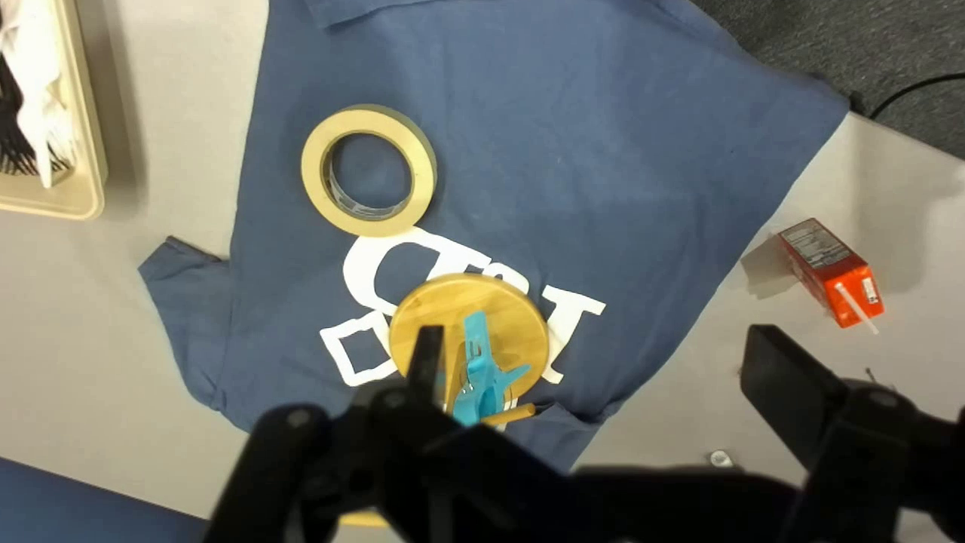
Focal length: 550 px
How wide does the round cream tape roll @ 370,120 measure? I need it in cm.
My estimate is 11.9 cm.
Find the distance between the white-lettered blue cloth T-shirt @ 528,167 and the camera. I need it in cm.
I'd estimate 47.8 cm.
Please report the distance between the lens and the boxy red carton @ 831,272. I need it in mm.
Roughly 410 mm from the viewpoint.
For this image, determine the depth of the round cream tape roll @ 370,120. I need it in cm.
About 43.6 cm from the camera.
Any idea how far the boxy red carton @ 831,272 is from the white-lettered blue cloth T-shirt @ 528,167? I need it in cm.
Around 24.7 cm, point to point.
